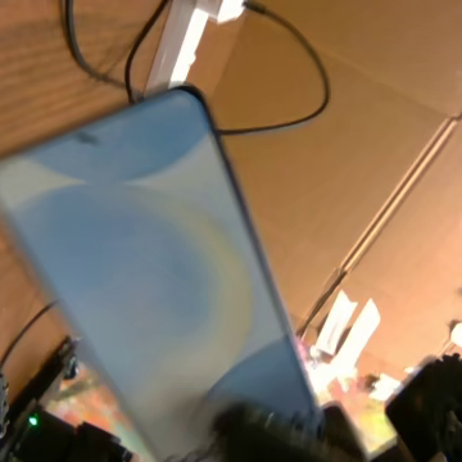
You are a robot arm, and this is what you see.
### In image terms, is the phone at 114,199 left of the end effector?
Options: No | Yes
Yes

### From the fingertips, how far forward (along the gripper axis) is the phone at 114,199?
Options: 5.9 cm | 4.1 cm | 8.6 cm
5.9 cm

